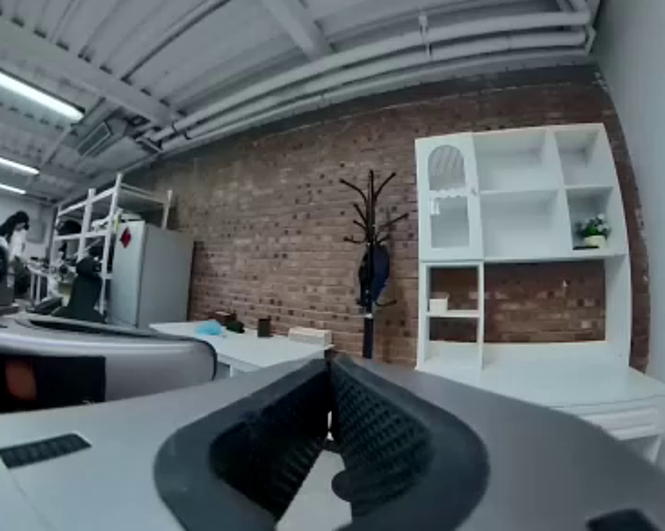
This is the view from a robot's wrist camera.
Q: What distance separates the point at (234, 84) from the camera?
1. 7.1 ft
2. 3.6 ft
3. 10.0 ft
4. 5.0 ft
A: 1.
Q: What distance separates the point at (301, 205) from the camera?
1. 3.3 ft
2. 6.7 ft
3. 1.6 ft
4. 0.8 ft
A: 2.
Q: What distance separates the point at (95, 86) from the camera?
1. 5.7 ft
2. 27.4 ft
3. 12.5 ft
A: 1.
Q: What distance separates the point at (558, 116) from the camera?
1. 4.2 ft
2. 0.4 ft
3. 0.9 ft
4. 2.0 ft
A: 1.
